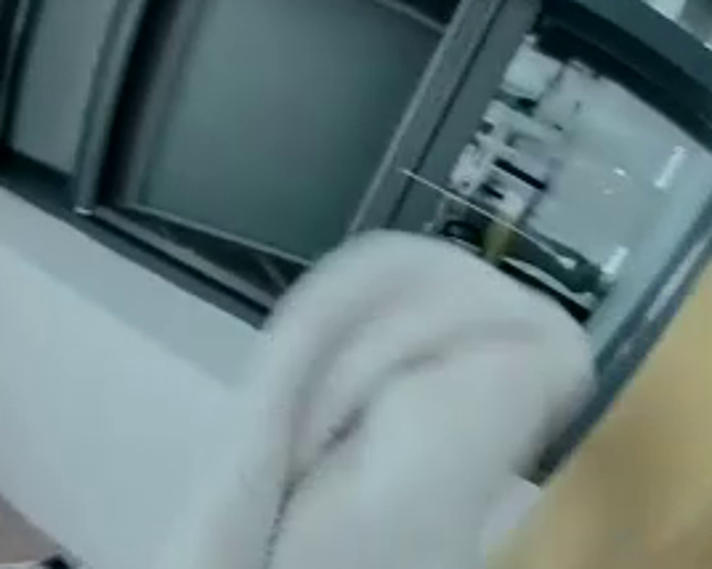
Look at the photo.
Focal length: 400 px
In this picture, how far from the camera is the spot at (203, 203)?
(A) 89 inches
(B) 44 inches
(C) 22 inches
B
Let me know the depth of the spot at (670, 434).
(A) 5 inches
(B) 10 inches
B
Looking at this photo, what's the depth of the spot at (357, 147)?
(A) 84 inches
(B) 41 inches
B
